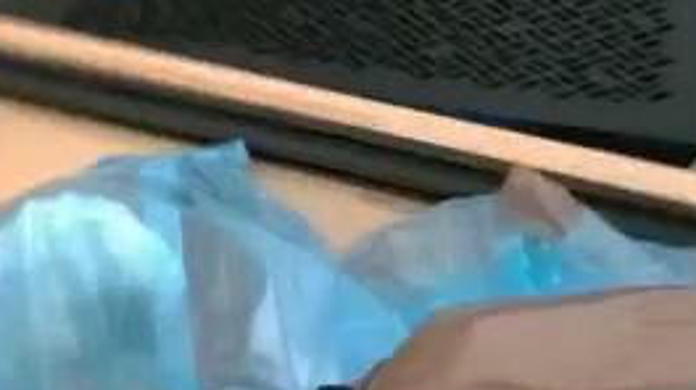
* **depth reading for the point at [106, 204]:** 30 cm
* **depth reading for the point at [615, 19]:** 72 cm
* **depth reading for the point at [673, 143]:** 68 cm
* **depth reading for the point at [117, 169]:** 32 cm
